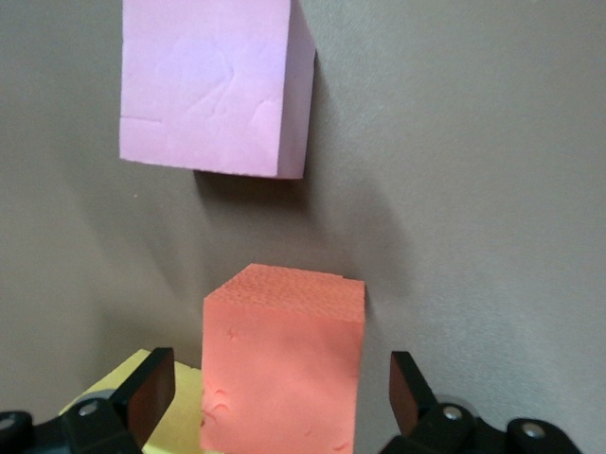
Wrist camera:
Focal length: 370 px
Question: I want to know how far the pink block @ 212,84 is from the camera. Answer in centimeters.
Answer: 12.4 cm

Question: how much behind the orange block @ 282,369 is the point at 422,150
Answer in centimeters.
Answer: 4.0 cm

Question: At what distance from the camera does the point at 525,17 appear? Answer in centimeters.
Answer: 15.9 cm

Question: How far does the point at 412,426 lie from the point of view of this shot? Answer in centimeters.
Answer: 11.6 cm

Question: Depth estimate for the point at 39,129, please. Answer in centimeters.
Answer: 20.3 cm

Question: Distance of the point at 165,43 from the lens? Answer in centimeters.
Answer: 12.4 cm

